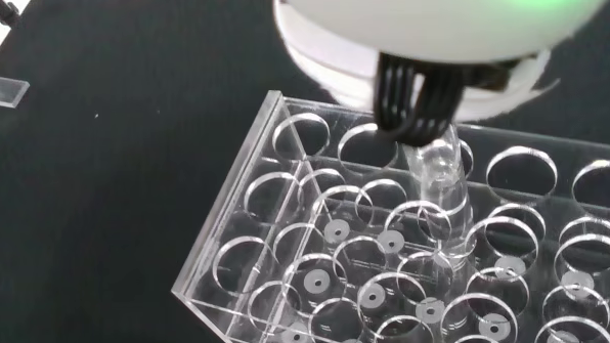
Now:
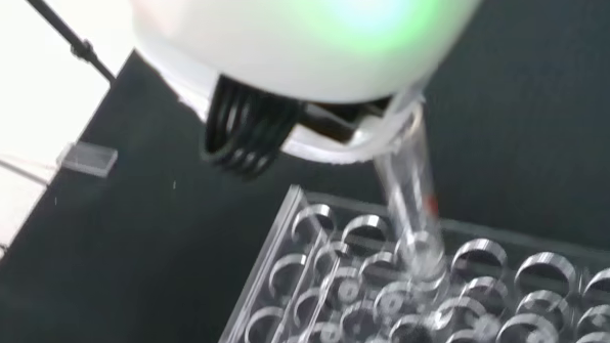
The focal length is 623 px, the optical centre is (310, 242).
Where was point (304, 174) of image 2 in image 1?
hidden
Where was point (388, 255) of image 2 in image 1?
[388, 183]
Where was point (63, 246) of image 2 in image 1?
out of view
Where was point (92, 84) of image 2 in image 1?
hidden
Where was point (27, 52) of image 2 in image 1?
out of view
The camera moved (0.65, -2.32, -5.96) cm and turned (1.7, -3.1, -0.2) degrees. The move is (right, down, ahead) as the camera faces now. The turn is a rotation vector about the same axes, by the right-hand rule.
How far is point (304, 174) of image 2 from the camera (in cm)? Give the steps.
Match in image 1: hidden, so can't triangulate
Depth ≈ 36.5 cm
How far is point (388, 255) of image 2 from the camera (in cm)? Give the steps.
Match in image 1: (388, 183)
Lens distortion: small
With the camera's turn undone = (388, 183) rotated by (-1.7, 3.1, 0.2) degrees = (422, 202)
Shift in y = 202 - 255 = -53 px
Pixels from centre = 202 - 242 = -40 px
Depth = (focal length × move down - pixels from centre × move ahead) / shift = (623 × (-2.32) - (-40) × (-5.96)) / (-53) = (-1445.36 - 238.4) / (-53) = -1683.76 / (-53) = 31.8 cm
